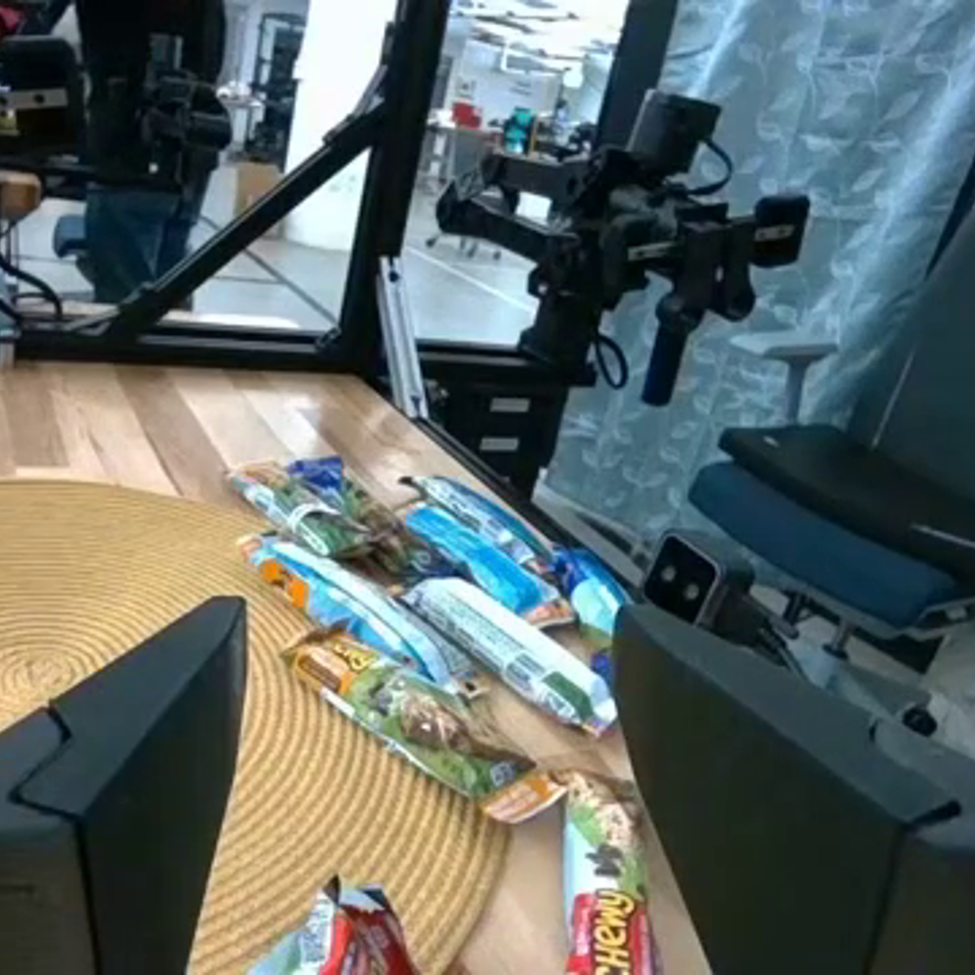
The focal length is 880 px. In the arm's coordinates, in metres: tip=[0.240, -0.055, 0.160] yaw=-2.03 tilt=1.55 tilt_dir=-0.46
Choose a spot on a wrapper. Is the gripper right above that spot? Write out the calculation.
Wrapper: at (413, 716)
Going straight down, the gripper lands: below the image
Offset right in the image ≈ 0.028 m
Offset up in the image ≈ 0.198 m
Image right, in the arm's axes = (cos(yaw), sin(yaw)) = (cos(-2.03), sin(-2.03)) = (-0.443, -0.896)
Image up, in the arm's axes = (-sin(yaw), cos(yaw)) = (0.896, -0.443)
Move = offset right × image right + offset up × image up = 0.028 × (-0.443, -0.896) + 0.198 × (0.896, -0.443) = (0.165, -0.113) m
New position = tip + move = (0.240, -0.055) + (0.165, -0.113) = (0.405, -0.168) m
Length of the move = √(0.165² + (-0.113)²) = 0.200 m
Lined up (within 0.02 m)? 0.200 ≥ 0.02, so no
